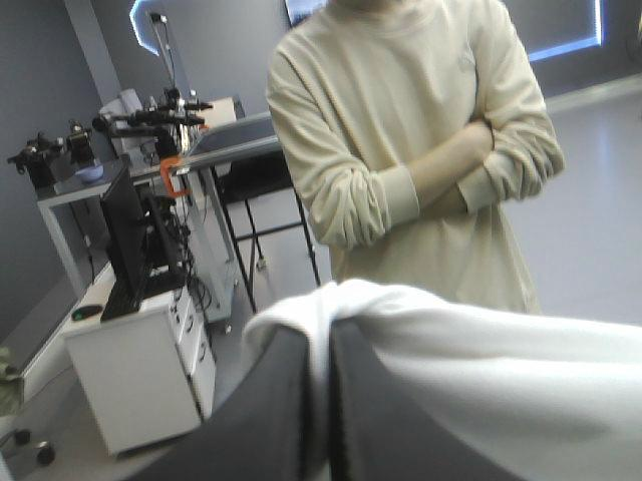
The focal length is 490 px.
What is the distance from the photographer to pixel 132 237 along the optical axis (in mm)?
1967

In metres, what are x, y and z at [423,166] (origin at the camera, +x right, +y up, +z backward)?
(0.161, 0.074, -0.750)

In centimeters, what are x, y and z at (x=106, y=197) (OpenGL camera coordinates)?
(-74.0, 6.3, -176.0)

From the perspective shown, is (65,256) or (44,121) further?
(44,121)

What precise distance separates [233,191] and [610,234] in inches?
83.23

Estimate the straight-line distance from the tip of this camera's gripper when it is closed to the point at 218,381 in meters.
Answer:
2.539

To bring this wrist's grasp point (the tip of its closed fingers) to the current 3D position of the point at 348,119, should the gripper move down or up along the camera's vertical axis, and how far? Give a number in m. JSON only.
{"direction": "up", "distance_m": 0.181}

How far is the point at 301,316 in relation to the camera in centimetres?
11.0

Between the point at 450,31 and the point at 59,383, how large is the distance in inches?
113.65

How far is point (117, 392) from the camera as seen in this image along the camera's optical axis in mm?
2061

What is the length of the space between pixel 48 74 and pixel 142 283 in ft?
10.488

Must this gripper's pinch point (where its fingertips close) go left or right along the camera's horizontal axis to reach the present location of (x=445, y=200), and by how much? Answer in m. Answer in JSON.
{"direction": "right", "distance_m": 0.203}

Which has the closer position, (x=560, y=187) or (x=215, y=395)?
(x=215, y=395)

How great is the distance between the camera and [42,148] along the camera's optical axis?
253.2 centimetres

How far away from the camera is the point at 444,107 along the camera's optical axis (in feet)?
2.490

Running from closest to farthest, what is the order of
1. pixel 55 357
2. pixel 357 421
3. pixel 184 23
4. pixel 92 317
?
pixel 357 421 → pixel 92 317 → pixel 55 357 → pixel 184 23

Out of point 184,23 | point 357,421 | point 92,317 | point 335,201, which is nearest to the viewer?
point 357,421

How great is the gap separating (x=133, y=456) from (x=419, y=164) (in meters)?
1.992

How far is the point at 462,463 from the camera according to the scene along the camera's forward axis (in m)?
0.061

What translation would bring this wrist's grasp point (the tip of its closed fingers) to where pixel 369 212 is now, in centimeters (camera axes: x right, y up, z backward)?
(7.8, 3.6, -62.2)

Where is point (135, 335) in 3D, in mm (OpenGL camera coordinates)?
(-723, -479, -1997)

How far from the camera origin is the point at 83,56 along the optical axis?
5205 mm

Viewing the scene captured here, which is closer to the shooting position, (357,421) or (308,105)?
(357,421)

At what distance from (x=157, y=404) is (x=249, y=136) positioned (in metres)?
1.362

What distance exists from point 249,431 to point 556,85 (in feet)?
19.897

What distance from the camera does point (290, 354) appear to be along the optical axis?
0.306 feet

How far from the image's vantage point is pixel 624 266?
8.229 ft
